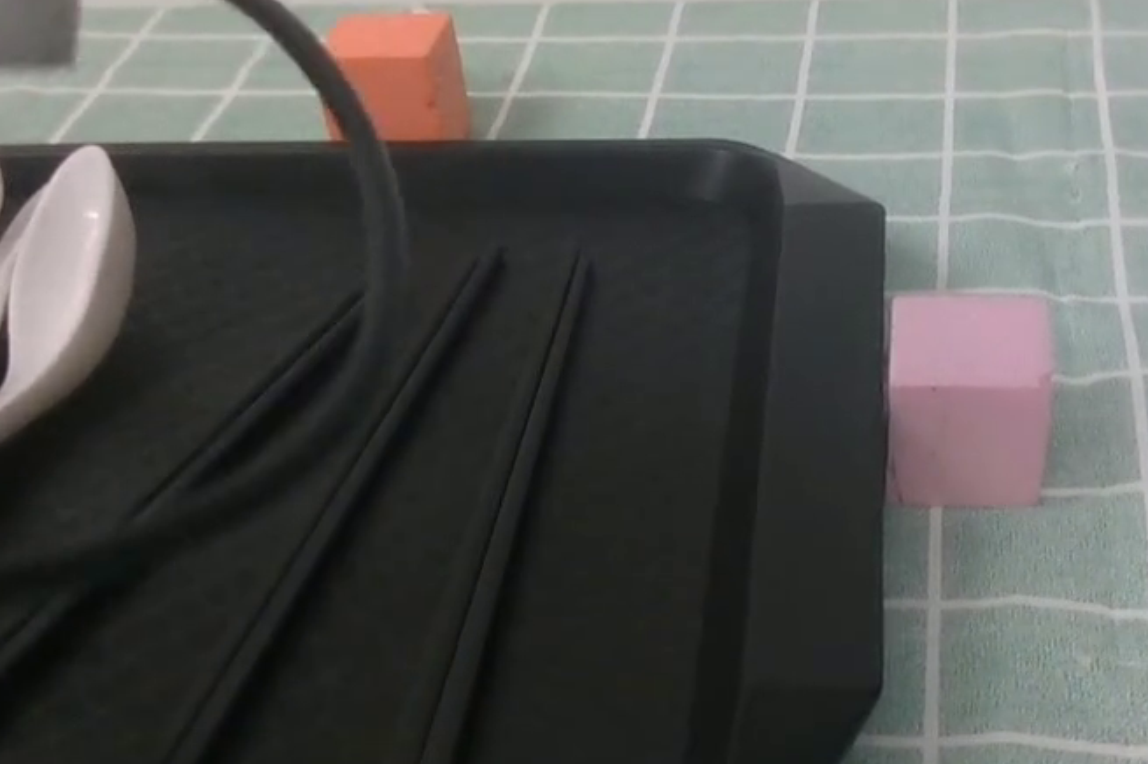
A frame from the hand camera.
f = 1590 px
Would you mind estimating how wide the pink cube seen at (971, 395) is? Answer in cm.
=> The pink cube seen at (971, 395) has a width of 3.6 cm.
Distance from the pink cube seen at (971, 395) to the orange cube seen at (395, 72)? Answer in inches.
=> The straight-line distance between the orange cube seen at (395, 72) and the pink cube seen at (971, 395) is 9.2 in.
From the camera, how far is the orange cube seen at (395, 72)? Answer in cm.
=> The distance between the lens and the orange cube seen at (395, 72) is 48.2 cm.
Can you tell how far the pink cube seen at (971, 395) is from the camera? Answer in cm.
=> The distance from the camera to the pink cube seen at (971, 395) is 35.1 cm.
